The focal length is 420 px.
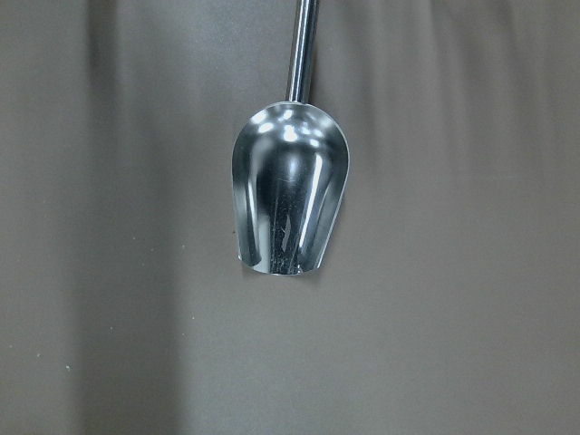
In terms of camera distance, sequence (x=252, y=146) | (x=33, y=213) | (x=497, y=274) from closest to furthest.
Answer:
(x=252, y=146)
(x=33, y=213)
(x=497, y=274)

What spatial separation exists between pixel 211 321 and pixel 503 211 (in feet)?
0.94

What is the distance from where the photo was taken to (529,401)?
0.39 metres

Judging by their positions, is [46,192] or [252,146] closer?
[252,146]

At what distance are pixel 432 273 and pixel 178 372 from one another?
0.803ft

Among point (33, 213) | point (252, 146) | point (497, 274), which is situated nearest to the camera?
point (252, 146)

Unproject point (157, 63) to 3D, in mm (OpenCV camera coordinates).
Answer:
(-120, -136, 375)

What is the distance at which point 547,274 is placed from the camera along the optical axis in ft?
1.30

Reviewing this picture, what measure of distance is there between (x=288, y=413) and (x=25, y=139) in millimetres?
333

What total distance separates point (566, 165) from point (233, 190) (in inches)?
12.52

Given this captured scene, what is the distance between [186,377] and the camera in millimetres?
366

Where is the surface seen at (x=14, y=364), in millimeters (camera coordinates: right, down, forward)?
(-235, 127, 355)

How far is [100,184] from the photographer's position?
366 millimetres

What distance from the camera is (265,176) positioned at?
1.128ft

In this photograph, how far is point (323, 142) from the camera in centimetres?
33.9

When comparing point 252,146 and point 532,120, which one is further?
point 532,120

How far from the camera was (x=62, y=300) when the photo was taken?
1.181 ft

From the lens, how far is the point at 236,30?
0.38 metres

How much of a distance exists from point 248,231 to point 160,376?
0.488 ft

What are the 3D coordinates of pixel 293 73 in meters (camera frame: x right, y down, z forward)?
(0.002, -0.115, 0.340)

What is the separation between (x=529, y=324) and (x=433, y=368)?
10.1 centimetres

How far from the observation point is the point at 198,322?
0.37m

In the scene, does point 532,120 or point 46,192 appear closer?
point 46,192
